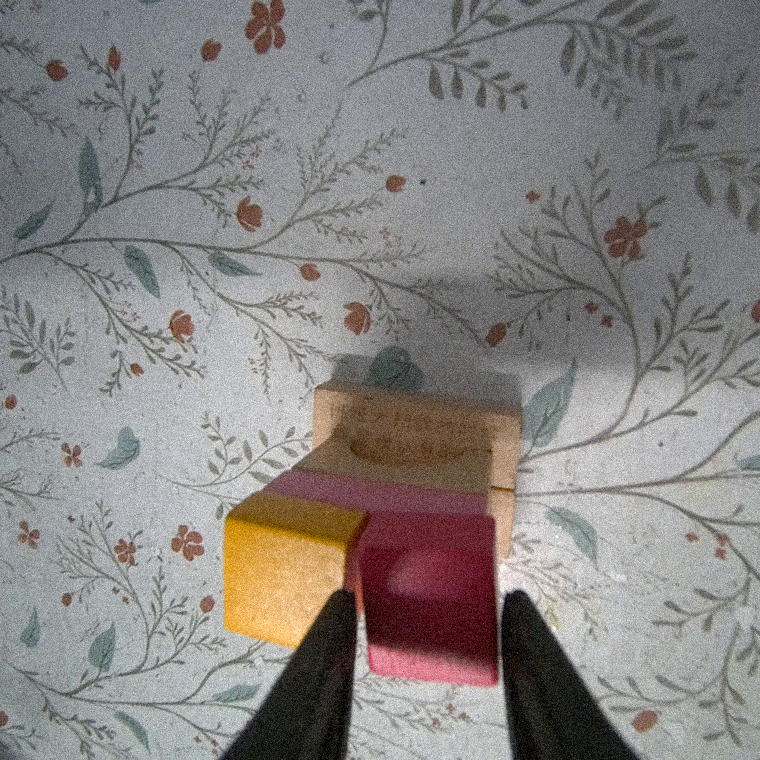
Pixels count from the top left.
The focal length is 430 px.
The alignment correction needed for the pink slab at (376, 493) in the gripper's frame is 0.013 meters left and 0.009 meters up.
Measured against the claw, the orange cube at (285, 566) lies left.
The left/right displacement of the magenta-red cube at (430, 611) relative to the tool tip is 0.001 meters right.
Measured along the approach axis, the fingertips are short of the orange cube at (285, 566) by 0.007 meters.
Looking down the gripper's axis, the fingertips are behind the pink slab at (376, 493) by 0.026 meters.
